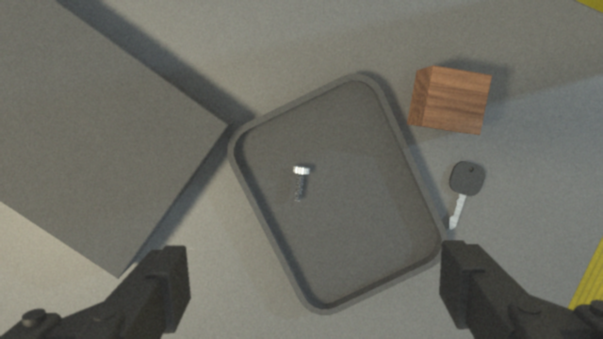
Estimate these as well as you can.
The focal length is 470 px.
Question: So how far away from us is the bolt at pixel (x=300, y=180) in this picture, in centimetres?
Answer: Somewhere near 34 centimetres.

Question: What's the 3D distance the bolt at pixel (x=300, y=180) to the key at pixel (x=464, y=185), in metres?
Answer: Looks like 0.13 metres.

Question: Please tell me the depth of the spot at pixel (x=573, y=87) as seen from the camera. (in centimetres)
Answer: Its depth is about 35 centimetres.

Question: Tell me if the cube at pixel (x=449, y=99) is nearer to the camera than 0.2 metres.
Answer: no

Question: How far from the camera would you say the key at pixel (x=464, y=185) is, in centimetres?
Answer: It's about 36 centimetres away.

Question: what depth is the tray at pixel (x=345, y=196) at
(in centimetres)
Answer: 35 centimetres, roughly.

